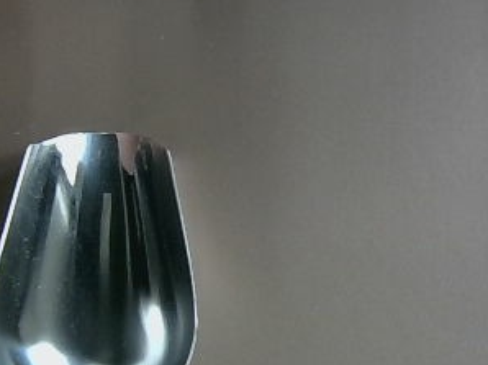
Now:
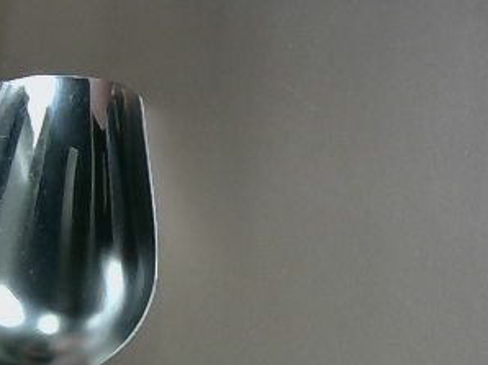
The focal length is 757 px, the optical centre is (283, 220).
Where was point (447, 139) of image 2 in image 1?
[465, 168]
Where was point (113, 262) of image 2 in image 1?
[153, 310]
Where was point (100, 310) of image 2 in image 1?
[143, 358]
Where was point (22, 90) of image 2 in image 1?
[52, 150]
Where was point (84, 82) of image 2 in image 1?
[111, 137]
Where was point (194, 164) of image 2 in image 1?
[221, 209]
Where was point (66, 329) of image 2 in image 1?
out of view
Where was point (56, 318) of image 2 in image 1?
out of view
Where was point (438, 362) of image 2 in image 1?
out of view
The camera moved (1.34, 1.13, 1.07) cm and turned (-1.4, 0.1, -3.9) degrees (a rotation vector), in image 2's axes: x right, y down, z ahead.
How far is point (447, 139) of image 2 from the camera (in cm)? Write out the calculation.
In image 1: (465, 168)
Lens distortion: small
Corrected for the turn = (465, 168) rotated by (1.4, -0.1, 3.9) degrees = (468, 162)
Shift in y = 162 - 139 = 23 px
Pixels from centre = 162 - 220 = -58 px
Depth = (focal length · move down - pixels from centre · move ahead) / shift = (757 · 1.13 - (-58) · 1.07) / 23 = (855.41 - (-62.06)) / 23 = 917.47 / 23 = 39.9 cm
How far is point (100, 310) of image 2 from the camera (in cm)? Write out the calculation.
In image 1: (143, 358)
Lens distortion: small
Corrected for the turn = (143, 358) rotated by (1.4, -0.1, 3.9) degrees = (134, 329)
Shift in x = 134 - 100 = 34 px
Pixels from centre = 134 - 283 = -149 px
Depth = (focal length · move right - pixels from centre · move ahead) / shift = (757 · 1.34 - (-149) · 1.07) / 34 = (1014.38 - (-159.43)) / 34 = 1173.81 / 34 = 34.5 cm
